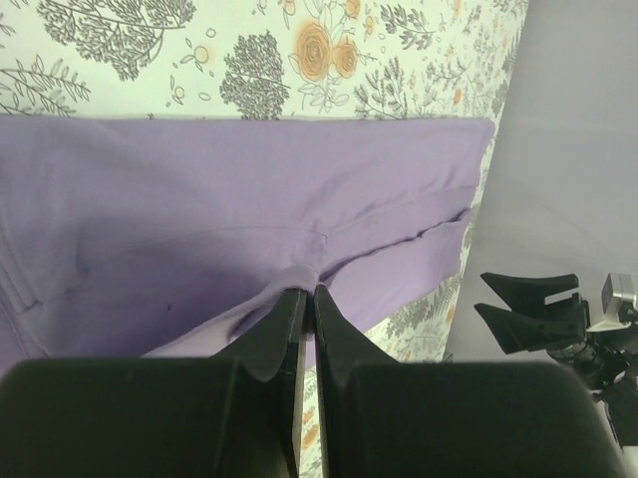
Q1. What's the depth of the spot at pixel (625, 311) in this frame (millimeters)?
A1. 461 mm

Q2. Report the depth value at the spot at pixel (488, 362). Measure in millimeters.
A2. 34 mm

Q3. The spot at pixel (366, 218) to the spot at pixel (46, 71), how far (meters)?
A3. 0.30 m

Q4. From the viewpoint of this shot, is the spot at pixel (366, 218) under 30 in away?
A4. yes

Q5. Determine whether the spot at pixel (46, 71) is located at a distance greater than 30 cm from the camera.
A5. no

